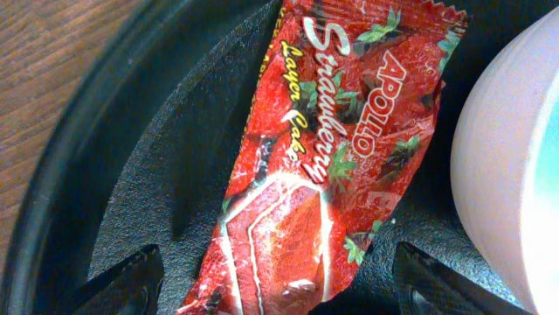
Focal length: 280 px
To aim the arm at the red wrapper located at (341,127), jog it two centimetres right and four centimetres up.
